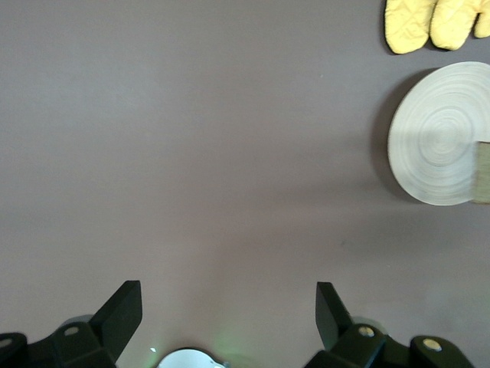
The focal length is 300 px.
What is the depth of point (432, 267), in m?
0.744
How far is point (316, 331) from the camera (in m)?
0.747
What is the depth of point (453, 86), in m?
0.608
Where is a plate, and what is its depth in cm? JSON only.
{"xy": [433, 146], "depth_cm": 65.0}
